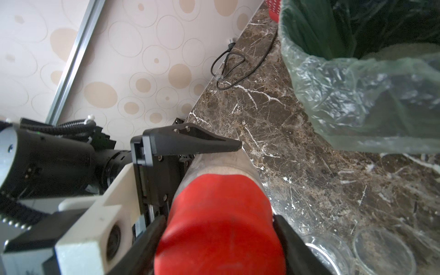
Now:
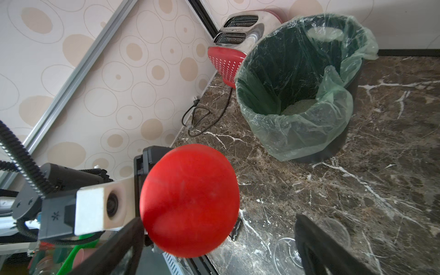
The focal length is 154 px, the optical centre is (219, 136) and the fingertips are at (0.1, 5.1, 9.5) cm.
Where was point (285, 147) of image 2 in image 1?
[353, 128]
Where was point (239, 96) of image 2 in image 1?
[283, 23]
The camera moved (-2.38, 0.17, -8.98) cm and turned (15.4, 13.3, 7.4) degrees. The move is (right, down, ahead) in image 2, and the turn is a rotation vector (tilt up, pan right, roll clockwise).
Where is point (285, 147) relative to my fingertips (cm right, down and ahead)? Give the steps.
In image 1: (353, 128)
Lens distortion: small
Without the rotation = (353, 128) rotated by (-15.4, -13.3, -7.4) degrees = (301, 155)
Parallax in x = 301 - 285 = 16 px
Pixels from centre = 301 - 219 = 82 px
Depth = (focal length · move right - pixels from centre · move ahead) / parallax = (154 · (-2.38) - 82 · (-8.98)) / 16 = (-366.52 - (-736.36)) / 16 = 369.84 / 16 = 23.1 cm
Right of the camera = (x - centre x) · depth / focal length = (285 - 219) · 23.1 / 154 = 9.9 cm
Down from the camera = (y - centre y) · depth / focal length = (147 - 136) · 23.1 / 154 = 1.7 cm
From the fingertips = (right, down, depth) - fingertips = (9.9, 1.7, 23.1) - (0.1, 5.1, 9.5) = (9.8, -3.4, 13.6) cm
Between the fingers? no
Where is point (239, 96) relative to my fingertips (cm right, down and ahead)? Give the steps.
In image 1: (283, 23)
Lens distortion: small, but non-square pixels can throw off triangulation
Depth by eye ≈ 29.4 cm
Right of the camera ≈ 3.8 cm
Down from the camera ≈ -7.2 cm
From the fingertips = (right, down, depth) - fingertips = (3.8, -7.2, 29.4) - (0.1, 5.1, 9.5) = (3.7, -12.3, 19.9) cm
Between the fingers? no
